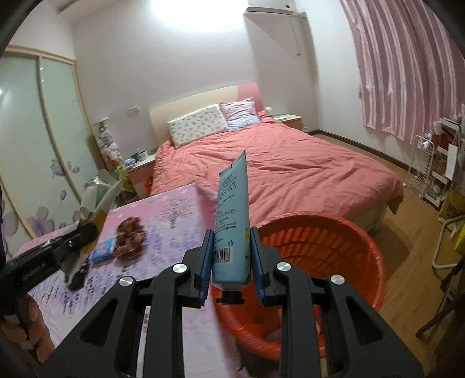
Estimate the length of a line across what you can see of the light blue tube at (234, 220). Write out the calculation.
Physical span ≈ 2.2 cm
Endpoints: (215, 219), (249, 221)
Span in the image = √((249 - 215)² + (221 - 219)²) = 34 px
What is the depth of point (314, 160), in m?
0.99
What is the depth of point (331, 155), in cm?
100.4
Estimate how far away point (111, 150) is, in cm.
177.0
